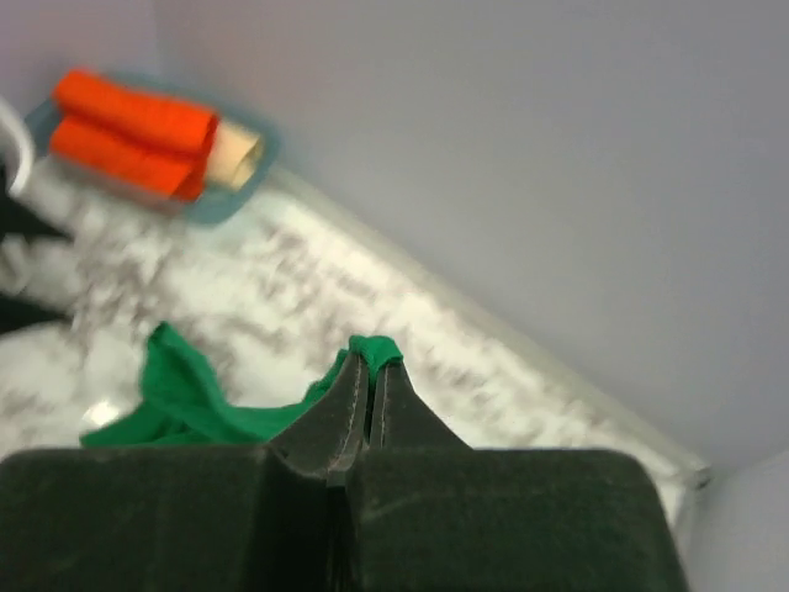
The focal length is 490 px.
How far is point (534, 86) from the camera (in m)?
0.544
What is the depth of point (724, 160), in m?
0.479
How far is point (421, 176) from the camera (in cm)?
71.8
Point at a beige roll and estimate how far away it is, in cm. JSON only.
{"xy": [237, 151], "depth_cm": 81.8}
